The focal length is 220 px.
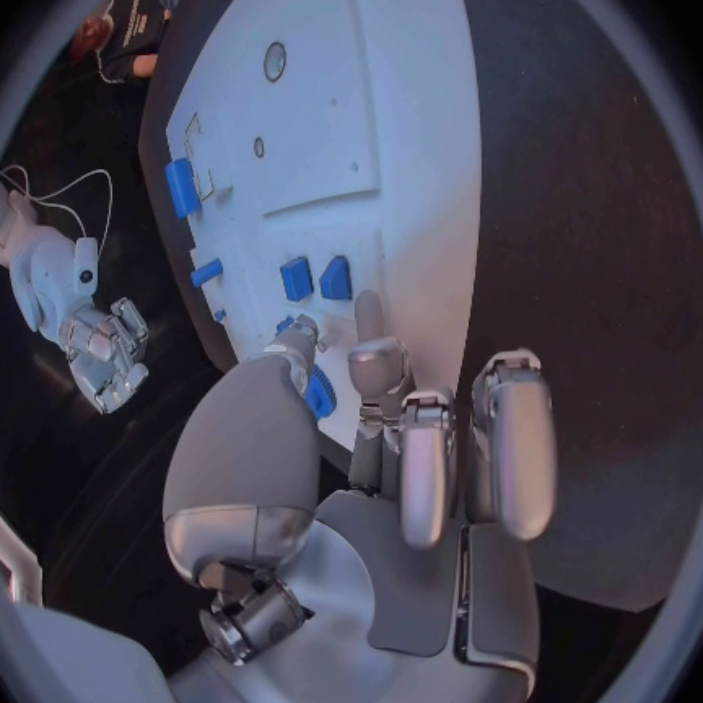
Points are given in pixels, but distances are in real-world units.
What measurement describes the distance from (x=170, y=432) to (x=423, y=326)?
0.94 metres

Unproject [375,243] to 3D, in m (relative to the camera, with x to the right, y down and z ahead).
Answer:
(0.014, -0.049, 0.119)

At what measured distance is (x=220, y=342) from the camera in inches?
16.42

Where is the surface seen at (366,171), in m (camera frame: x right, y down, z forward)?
(0.008, -0.074, 0.099)

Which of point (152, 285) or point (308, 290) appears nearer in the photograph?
point (308, 290)

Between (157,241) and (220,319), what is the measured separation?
2.935 ft

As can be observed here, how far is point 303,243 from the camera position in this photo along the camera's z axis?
0.14 meters

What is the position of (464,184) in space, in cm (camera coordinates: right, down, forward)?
(5.2, -6.1, 8.2)

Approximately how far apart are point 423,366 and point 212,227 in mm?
272

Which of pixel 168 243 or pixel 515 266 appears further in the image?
pixel 168 243

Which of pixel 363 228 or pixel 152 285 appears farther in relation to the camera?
pixel 152 285

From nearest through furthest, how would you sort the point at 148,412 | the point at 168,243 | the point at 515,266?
the point at 515,266 → the point at 168,243 → the point at 148,412

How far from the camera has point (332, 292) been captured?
0.13 meters

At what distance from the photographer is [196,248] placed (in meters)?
0.27

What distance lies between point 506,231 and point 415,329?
7.0cm

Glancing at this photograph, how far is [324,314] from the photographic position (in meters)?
0.18

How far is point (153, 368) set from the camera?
838 millimetres

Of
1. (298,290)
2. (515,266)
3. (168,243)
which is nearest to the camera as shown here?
(515,266)

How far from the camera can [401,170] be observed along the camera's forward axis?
9.4 cm

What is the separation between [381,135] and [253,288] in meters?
0.19

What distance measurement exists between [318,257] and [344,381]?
96 mm

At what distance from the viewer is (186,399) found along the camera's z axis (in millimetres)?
758

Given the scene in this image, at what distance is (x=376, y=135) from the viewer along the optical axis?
9.1 centimetres
